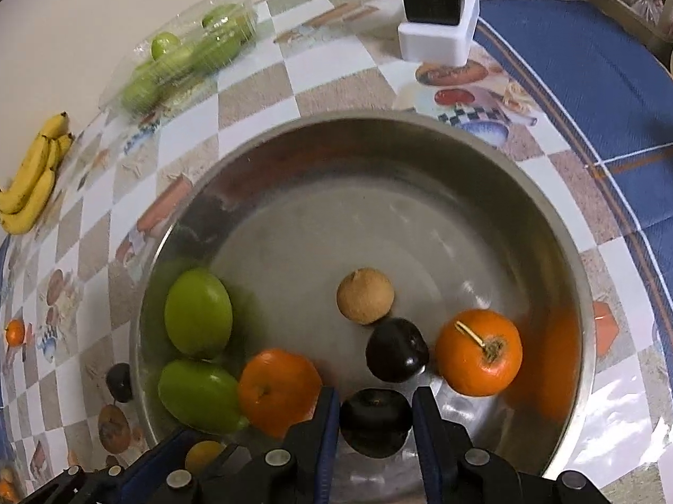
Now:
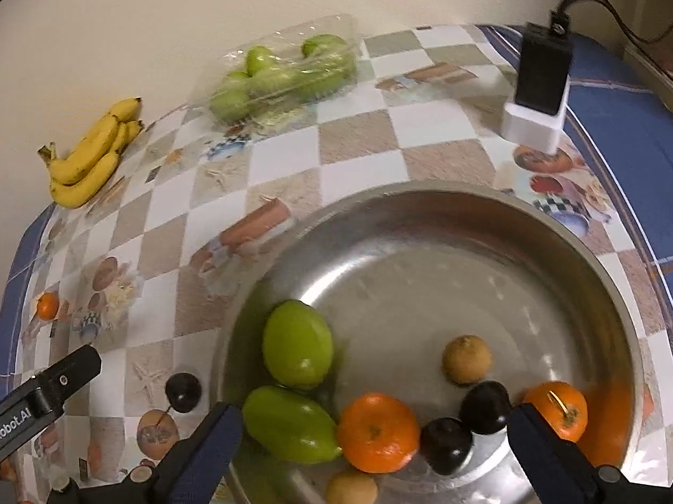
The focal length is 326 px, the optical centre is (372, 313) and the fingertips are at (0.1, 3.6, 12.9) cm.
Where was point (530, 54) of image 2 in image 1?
out of view
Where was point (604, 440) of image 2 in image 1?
[551, 376]
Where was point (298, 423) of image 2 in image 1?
[207, 393]
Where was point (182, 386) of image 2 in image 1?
[120, 376]
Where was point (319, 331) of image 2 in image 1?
[215, 295]
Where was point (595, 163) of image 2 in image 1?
[515, 68]
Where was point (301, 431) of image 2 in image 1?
[210, 401]
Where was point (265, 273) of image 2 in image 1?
[160, 249]
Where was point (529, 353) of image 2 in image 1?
[445, 281]
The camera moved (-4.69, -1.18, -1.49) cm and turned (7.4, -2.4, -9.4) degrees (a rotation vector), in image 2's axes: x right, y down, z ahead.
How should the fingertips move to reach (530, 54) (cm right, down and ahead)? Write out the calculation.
In image 1: out of view, so can't triangulate
Estimated depth ≈ 14.9 cm
Right of the camera ≈ 10.8 cm
Down from the camera ≈ -17.7 cm
Offset = (right, down, depth) − fingertips = (10.8, -17.7, 14.9) − (0.1, 3.6, 12.9) = (10.7, -21.3, 2.0) cm
Between the fingers? no
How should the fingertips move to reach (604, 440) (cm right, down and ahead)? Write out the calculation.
In image 1: (551, 376)
Lens distortion: too large to triangulate
Estimated depth ≈ 13.0 cm
Right of the camera ≈ 12.3 cm
Down from the camera ≈ 6.7 cm
Offset = (right, down, depth) − fingertips = (12.3, 6.7, 13.0) − (0.1, 3.6, 12.9) = (12.2, 3.1, 0.1) cm
Between the fingers? no
